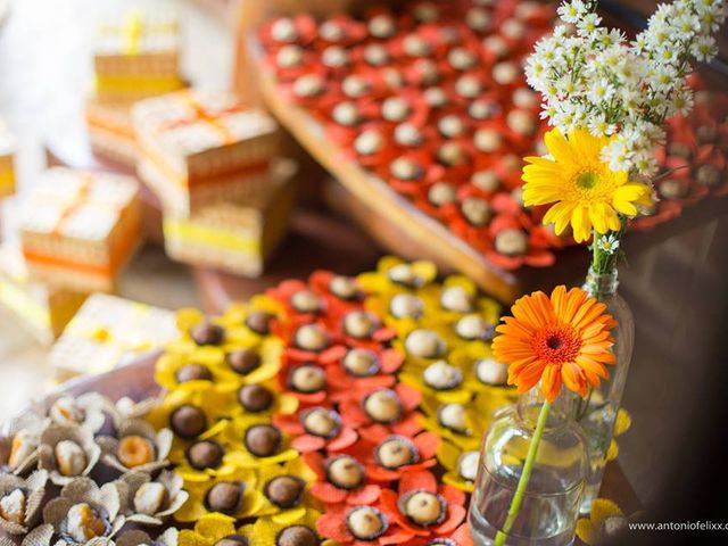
the glass bottle vase at (609,388) estimated length = 20.1 centimeters.
width (the yellow gerbera daisy at (580,185)) = 8.7 centimeters.
the orange gerbera daisy at (556,341)_width = 8.6 centimeters.
spatial distance the orange gerbera daisy at (556,341) to the glass bottle vase at (609,388) = 18.7 centimeters.
